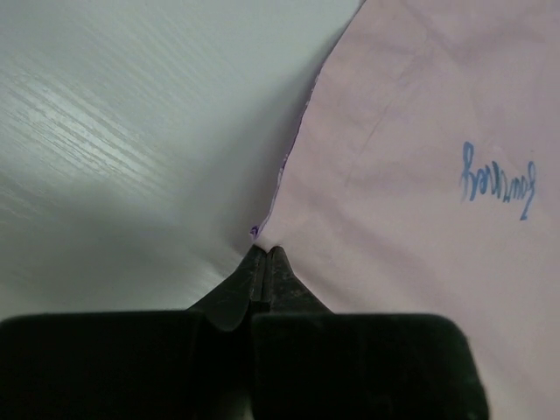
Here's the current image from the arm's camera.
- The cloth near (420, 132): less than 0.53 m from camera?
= Yep.
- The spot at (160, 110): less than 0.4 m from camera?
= Yep.
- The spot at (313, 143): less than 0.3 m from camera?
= Yep.
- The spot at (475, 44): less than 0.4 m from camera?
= Yep.
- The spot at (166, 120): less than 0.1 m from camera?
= Nope.
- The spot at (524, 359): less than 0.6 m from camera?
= Yep.
